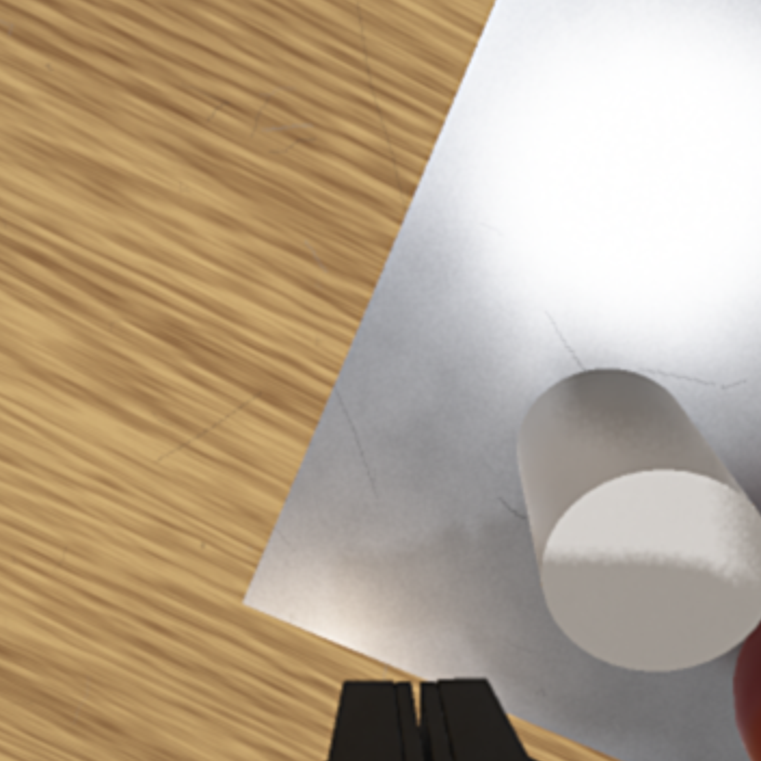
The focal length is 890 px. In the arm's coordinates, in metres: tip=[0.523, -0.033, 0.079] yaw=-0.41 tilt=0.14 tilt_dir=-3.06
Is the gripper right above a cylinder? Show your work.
Cylinder: pixel (641, 526)
Where the gripper would land: (427, 427)
Offset right in the picture ≈ 0.037 m
Offset up in the picture ≈ 0.005 m (as if seen from straight overhead; perspective puts the point's pixel below the landing spot)
Picture right, in the arm's axes = (cos(yaw), sin(yaw)) = (cos(-0.41), sin(-0.41)) = (0.917, -0.399)
Picture up, in the arm's axes = (-sin(yaw), cos(yaw)) = (0.399, 0.917)
Move = offset right · picture right + offset up · picture up = 0.037 · (0.917, -0.399) + 0.005 · (0.399, 0.917) = (0.036, -0.010) m
Target = tip + move = (0.523, -0.033) + (0.036, -0.010) = (0.559, -0.043) m
Distance to move = √(0.036² + (-0.010)²) = 0.037 m
Lined up (within 0.02 m)? 0.037 ≥ 0.02, so no
